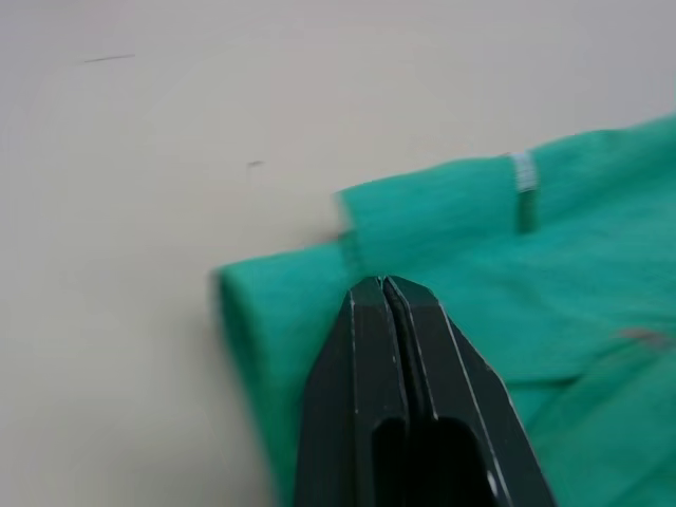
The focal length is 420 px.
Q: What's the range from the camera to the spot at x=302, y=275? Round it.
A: I'd estimate 9 centimeters.
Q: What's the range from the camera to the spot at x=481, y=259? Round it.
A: I'd estimate 11 centimeters.
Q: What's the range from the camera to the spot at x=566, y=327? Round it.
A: I'd estimate 9 centimeters.
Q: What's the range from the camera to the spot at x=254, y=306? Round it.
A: I'd estimate 9 centimeters.
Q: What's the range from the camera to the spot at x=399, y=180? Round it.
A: I'd estimate 11 centimeters.
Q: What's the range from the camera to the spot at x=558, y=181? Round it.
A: I'd estimate 11 centimeters.
